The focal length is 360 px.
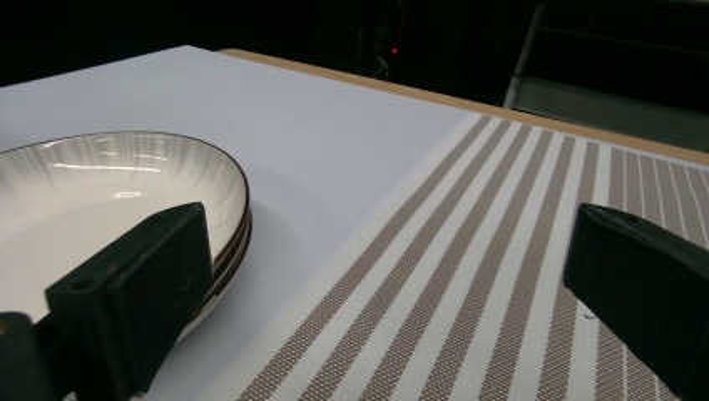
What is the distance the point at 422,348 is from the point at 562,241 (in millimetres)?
138

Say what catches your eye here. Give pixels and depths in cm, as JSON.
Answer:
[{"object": "plates", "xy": [99, 192], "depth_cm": 24.7}, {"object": "placemat", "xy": [469, 276], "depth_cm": 22.1}]

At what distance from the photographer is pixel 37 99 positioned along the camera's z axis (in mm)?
397

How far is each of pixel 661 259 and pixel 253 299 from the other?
18.1cm

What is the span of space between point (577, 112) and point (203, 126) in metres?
1.570

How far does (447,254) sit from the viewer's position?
0.236 meters

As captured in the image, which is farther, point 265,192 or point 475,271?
point 265,192

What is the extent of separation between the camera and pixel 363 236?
0.248 m

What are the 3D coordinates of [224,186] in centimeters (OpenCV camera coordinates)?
(-8.0, -1.0, 22.7)

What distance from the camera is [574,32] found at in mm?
1378

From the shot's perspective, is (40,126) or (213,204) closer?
(213,204)

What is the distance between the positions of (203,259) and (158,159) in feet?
0.655

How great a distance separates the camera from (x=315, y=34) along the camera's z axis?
1755 millimetres

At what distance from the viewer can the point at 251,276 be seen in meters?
0.215

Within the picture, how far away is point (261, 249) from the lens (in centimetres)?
23.3

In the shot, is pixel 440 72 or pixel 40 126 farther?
pixel 440 72

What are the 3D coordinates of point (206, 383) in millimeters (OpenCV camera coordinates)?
(-66, 82, 163)

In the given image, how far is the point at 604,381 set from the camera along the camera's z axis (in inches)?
6.70
